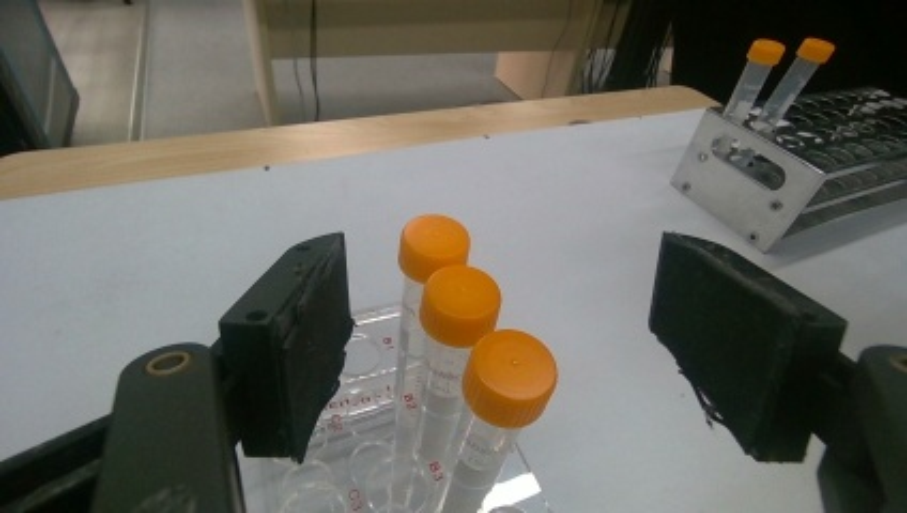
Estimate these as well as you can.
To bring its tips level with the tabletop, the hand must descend 13.4 cm.
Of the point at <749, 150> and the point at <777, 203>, the point at <749, 150> is higher.
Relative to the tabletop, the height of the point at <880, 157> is 7.3 cm.
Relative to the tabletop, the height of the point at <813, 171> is 7.0 cm.
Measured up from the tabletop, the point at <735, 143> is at 5.9 cm.
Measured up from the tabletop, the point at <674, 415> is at 0.0 cm.
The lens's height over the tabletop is 20.9 cm.
